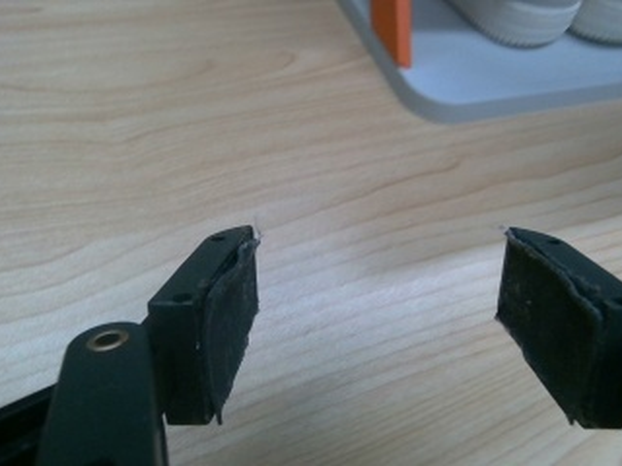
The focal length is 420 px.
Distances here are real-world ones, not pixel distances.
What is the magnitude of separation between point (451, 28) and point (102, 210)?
8.38 inches

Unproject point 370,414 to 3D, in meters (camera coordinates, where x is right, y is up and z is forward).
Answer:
(0.018, -0.056, 0.129)

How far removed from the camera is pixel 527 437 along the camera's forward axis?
0.128m

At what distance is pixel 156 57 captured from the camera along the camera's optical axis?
214 millimetres

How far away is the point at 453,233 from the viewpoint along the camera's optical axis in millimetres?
170

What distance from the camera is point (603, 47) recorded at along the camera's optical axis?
0.247 m

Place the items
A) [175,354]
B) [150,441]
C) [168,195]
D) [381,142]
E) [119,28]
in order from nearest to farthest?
[150,441] → [175,354] → [168,195] → [381,142] → [119,28]

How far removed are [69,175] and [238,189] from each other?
0.064m

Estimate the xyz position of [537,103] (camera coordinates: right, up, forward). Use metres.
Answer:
(0.121, 0.069, 0.217)

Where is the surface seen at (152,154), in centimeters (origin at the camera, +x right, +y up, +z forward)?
(-6.5, 3.2, 17.8)

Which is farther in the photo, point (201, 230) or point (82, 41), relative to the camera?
point (82, 41)

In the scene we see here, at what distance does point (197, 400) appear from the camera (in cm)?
7.3

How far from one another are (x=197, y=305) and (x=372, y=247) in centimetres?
10.2

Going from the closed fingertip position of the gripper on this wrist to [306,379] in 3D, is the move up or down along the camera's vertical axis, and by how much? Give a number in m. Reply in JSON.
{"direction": "down", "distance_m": 0.039}

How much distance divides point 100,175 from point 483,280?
15.4 centimetres

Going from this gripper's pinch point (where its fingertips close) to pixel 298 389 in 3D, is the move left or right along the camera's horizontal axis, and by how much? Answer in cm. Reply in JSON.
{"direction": "left", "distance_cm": 2.1}

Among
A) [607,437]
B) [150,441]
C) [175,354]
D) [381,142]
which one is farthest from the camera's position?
[381,142]

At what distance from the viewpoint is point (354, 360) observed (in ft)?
0.452

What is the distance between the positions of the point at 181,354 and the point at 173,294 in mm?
10

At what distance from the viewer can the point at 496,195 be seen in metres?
0.183

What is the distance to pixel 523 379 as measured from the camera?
0.138m

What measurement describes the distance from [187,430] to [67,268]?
69 millimetres

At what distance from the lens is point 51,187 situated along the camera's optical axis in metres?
0.165

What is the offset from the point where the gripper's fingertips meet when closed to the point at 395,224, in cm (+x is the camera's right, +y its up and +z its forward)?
(1.7, 1.1, 5.7)

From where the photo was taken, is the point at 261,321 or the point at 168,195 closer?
the point at 261,321

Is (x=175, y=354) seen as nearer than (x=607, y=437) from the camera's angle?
Yes

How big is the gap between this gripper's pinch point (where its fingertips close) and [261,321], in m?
0.050
